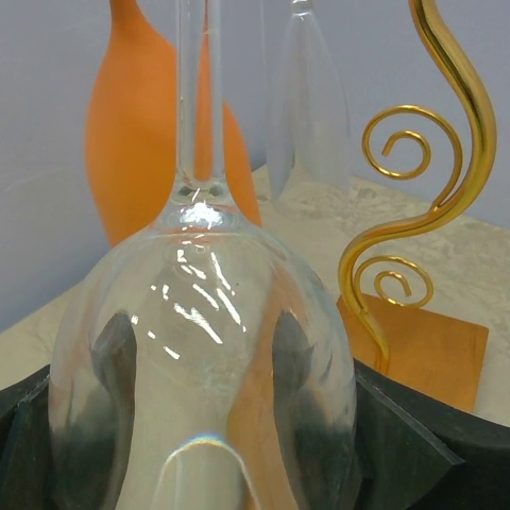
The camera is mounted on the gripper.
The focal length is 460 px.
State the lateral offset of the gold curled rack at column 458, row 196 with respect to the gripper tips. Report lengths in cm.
Right by 11cm.

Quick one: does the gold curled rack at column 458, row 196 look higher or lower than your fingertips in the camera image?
Higher.

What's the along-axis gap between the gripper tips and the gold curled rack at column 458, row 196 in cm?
About 8cm.

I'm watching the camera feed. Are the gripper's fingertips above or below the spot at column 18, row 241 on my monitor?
Below.

